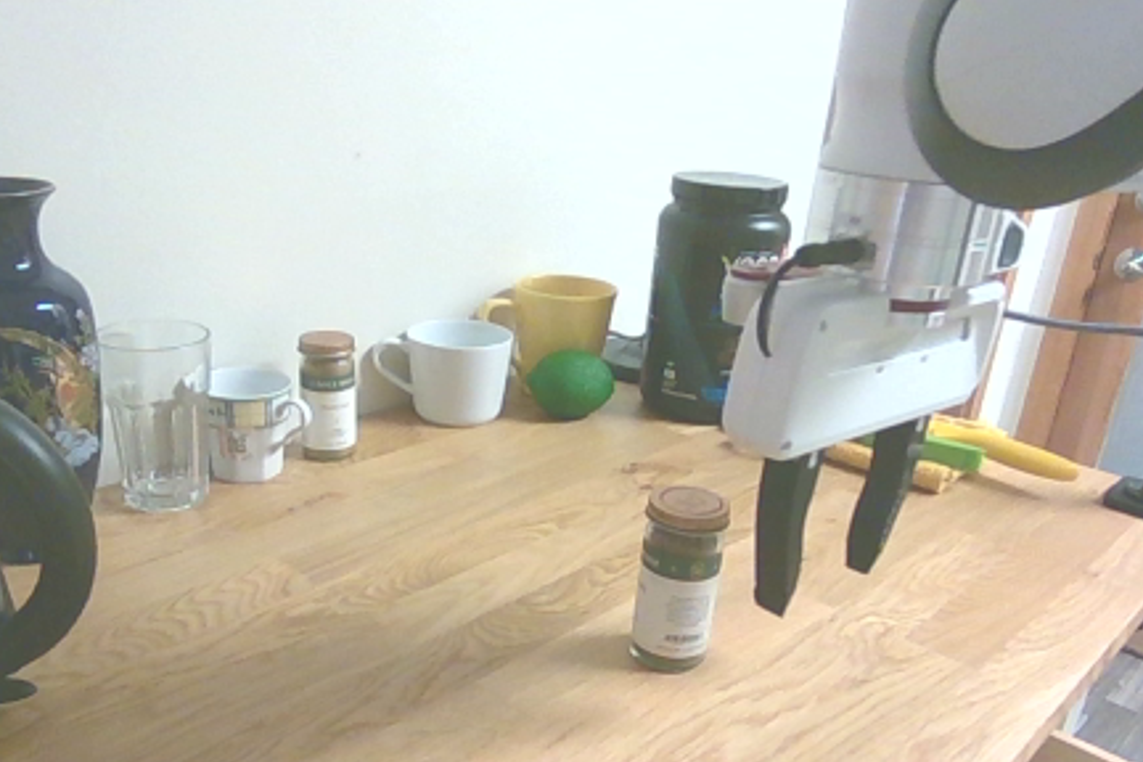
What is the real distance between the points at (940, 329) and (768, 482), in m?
0.13
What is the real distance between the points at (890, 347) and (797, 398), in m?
0.08
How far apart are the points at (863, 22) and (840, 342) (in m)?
0.14
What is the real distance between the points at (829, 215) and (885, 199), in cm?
2.8
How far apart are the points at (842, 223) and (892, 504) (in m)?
0.18
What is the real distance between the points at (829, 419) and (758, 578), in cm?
10.4
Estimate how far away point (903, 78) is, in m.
0.38
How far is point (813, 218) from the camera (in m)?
0.51
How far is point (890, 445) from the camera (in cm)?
58.4
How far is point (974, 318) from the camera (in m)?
0.56
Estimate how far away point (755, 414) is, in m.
0.48
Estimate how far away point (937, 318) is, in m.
0.54
